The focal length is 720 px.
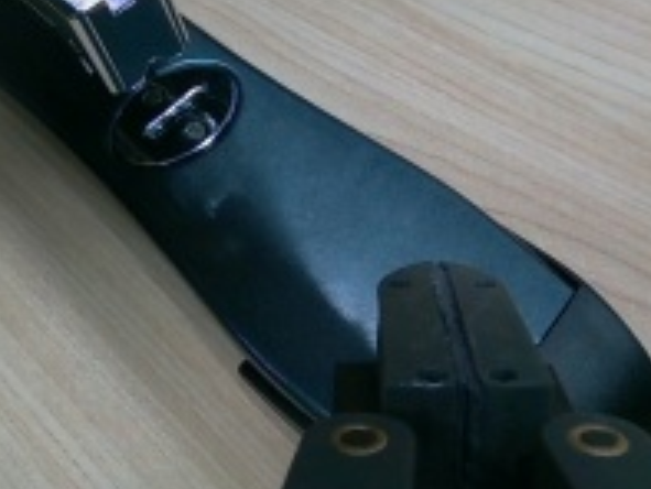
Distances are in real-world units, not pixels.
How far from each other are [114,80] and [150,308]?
0.044m

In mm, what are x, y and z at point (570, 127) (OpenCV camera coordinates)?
(52, -25, 151)

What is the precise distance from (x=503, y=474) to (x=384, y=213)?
0.213 feet

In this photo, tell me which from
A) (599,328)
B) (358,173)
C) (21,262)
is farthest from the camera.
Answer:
(21,262)

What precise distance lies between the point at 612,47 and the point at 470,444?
0.120m

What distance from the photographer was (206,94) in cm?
15.0

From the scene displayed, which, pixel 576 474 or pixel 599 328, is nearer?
pixel 576 474

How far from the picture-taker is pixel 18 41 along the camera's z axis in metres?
0.162

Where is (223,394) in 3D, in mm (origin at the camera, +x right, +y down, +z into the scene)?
(-19, 28, 133)

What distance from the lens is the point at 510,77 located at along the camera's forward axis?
0.160m

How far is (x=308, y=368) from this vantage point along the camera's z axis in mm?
117

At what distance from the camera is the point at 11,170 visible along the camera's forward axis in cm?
17.0

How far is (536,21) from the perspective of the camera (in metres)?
0.168

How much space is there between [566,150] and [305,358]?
7.2 centimetres

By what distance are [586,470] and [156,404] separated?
0.091 m

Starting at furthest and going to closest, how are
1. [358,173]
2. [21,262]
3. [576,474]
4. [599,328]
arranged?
[21,262] > [358,173] > [599,328] > [576,474]

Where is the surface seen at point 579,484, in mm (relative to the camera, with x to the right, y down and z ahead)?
(22, 21, 60)

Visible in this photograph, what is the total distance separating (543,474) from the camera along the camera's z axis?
66 millimetres

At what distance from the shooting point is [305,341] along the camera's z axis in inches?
4.74

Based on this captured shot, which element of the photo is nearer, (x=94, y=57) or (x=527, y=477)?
(x=527, y=477)

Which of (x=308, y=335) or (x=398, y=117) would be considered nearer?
(x=308, y=335)

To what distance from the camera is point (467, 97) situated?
159 millimetres

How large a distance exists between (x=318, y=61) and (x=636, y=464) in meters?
0.130
